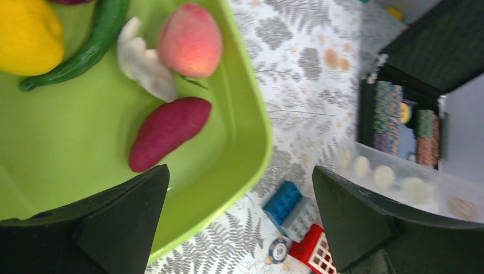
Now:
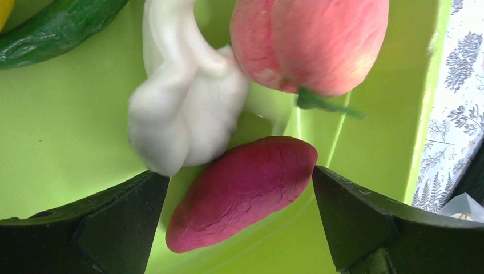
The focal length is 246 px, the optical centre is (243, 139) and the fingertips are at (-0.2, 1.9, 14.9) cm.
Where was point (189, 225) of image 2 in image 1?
[139, 148]
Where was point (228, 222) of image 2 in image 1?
[162, 141]
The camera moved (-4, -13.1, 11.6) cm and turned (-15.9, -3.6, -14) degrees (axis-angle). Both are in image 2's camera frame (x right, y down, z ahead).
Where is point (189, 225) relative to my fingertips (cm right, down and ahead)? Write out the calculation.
In image 1: (139, 148)
Lens distortion: small
Without the rotation = (139, 148) rotated by (15.9, 3.6, 14) degrees = (162, 55)
Shift in y = 55 − 225 = -170 px
Pixels from centre = 55 − 139 = -84 px
Depth = (focal length × move down − pixels from centre × move ahead) ÷ shift = (246 × (-13.1) − (-84) × 11.6) ÷ (-170) = (-3222.6 − (-974.4)) ÷ (-170) = -2248.2 ÷ (-170) = 13.2 cm
Right of the camera = (x − centre x) × depth ÷ focal length = (189 − 243) × 13.2 ÷ 246 = -2.9 cm
Down from the camera = (y − centre y) × depth ÷ focal length = (225 − 139) × 13.2 ÷ 246 = 4.6 cm
From the fingertips = (right, down, depth) − fingertips = (-2.9, 4.6, 13.2) − (-0.2, 1.9, 14.9) = (-2.7, 2.7, -1.7) cm
Would the fingertips close on that exact spot? maybe
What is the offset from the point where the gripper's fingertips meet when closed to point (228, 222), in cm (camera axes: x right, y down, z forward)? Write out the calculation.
In image 1: (162, 141)
Lens distortion: small
Without the rotation = (162, 141) rotated by (15.9, 3.6, 14) degrees = (186, 54)
Shift in y = 54 − 222 = -168 px
Pixels from centre = 54 − 139 = -85 px
Depth = (focal length × move down − pixels from centre × move ahead) ÷ shift = (246 × (-13.1) − (-85) × 11.6) ÷ (-168) = (-3222.6 − (-986)) ÷ (-168) = -2236.6 ÷ (-168) = 13.3 cm
Right of the camera = (x − centre x) × depth ÷ focal length = (228 − 243) × 13.3 ÷ 246 = -0.8 cm
Down from the camera = (y − centre y) × depth ÷ focal length = (222 − 139) × 13.3 ÷ 246 = 4.5 cm
From the fingertips = (right, down, depth) − fingertips = (-0.8, 4.5, 13.3) − (-0.2, 1.9, 14.9) = (-0.6, 2.6, -1.6) cm
Would the fingertips close on that exact spot? maybe
